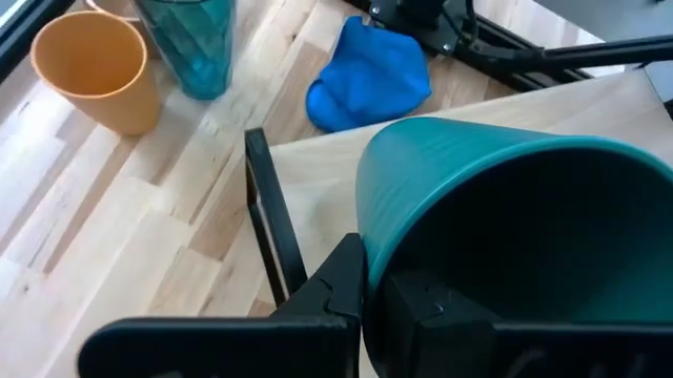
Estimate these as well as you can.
1. Compute the depth of pixel (541, 203) in camera coordinates. [cm]
13.6 centimeters
2. Depth estimate for pixel (578, 87), please. [cm]
31.4 centimeters
3. Which object has the greater depth, pixel (200, 79) or pixel (459, 43)?
pixel (459, 43)
4. How far into the scene is pixel (307, 231), counting from the camera, in cm?
22.0 centimeters
5. What's the camera depth reading for pixel (364, 87), in cm?
39.7 centimeters
6. Distance from pixel (289, 173) to pixel (578, 87), in cm?
28.4 centimeters
